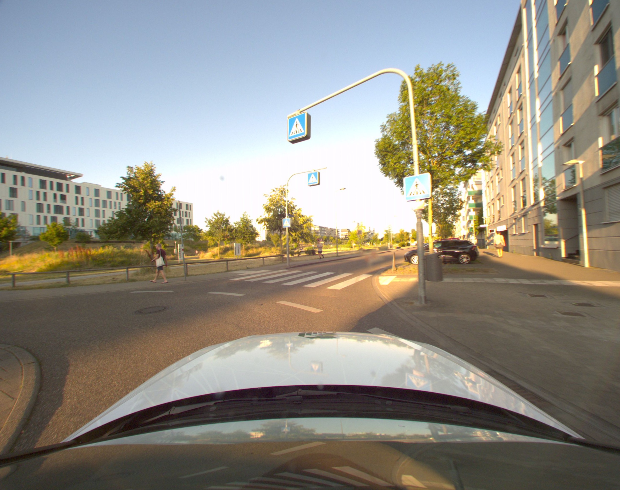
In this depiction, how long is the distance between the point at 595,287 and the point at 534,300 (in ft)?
8.21

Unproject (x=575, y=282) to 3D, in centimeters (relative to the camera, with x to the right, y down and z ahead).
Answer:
(765, 113, 680)

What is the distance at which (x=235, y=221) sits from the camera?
132 feet

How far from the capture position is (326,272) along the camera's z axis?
1239 cm

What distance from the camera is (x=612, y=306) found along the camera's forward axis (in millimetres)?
4567

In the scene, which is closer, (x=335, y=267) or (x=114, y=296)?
(x=114, y=296)

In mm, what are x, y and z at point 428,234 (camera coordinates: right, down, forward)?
(5514, -446, 11218)

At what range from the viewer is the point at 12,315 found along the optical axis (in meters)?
5.83

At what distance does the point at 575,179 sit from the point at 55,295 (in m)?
22.2

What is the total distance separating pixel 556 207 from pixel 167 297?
18.9m

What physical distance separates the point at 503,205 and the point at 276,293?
2789cm

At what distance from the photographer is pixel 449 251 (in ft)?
46.4

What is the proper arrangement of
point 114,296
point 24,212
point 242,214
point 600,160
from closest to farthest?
point 114,296 < point 600,160 < point 242,214 < point 24,212

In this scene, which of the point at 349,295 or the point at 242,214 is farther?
the point at 242,214

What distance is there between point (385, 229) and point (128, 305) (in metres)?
74.7

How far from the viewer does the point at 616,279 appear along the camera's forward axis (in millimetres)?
6898

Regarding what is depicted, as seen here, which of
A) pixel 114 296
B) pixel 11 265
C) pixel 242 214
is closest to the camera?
pixel 114 296

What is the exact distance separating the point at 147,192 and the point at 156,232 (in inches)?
94.7

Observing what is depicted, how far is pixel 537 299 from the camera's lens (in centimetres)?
541

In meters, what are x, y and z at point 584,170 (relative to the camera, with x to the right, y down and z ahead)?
(11.76, -3.14, 10.12)

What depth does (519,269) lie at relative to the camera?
33.3 ft

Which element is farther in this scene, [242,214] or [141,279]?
[242,214]

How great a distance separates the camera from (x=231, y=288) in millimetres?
8435
